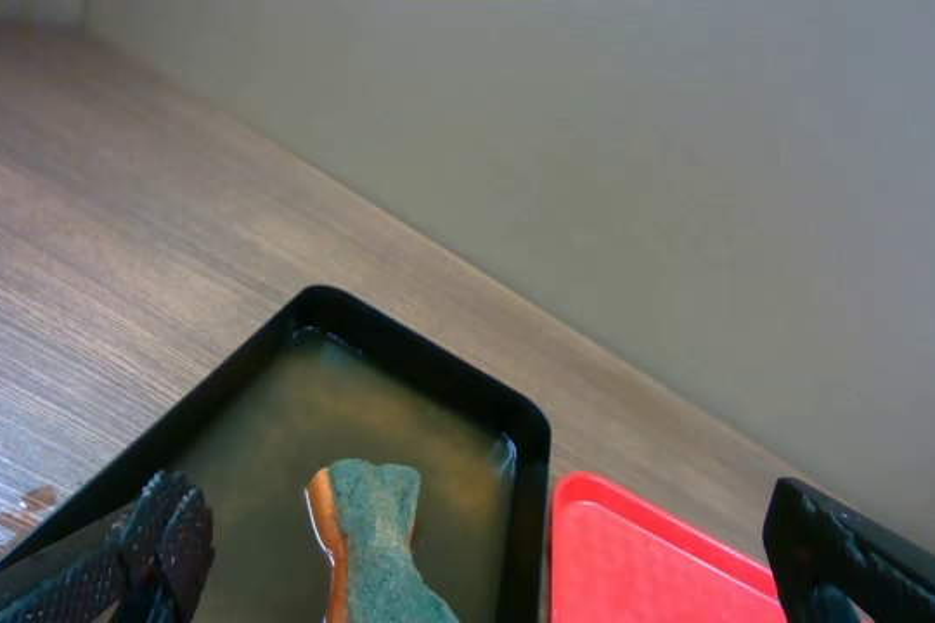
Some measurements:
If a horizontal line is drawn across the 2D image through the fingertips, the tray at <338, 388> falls above it.
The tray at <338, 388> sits 13.9 inches from the camera.
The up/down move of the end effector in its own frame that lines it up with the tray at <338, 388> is 4.9 inches down.
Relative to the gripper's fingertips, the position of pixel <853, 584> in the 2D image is lower.
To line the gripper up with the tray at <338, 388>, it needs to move 3.7 inches left.
